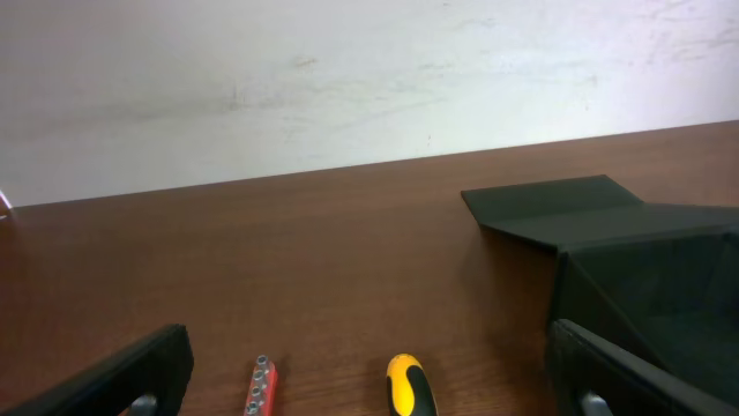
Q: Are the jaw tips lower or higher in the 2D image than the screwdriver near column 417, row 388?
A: The jaw tips are higher in the 2D image.
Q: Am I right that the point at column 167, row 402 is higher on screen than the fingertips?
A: No.
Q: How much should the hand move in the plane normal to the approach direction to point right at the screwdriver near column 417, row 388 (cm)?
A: The gripper should go 3 cm to the right and 14 cm down.
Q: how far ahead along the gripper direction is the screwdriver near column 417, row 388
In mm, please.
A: About 93 mm along the axis.
